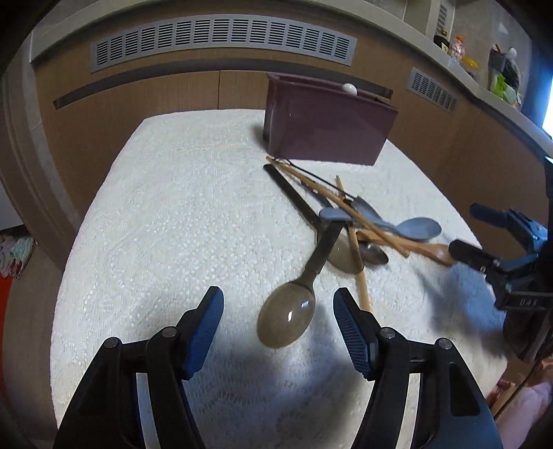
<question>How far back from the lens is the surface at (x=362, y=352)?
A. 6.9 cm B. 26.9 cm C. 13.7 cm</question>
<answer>A. 6.9 cm</answer>
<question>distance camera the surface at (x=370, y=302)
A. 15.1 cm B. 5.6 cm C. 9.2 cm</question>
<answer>A. 15.1 cm</answer>
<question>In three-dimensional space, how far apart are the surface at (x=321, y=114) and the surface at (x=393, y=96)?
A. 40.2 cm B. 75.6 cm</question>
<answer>A. 40.2 cm</answer>
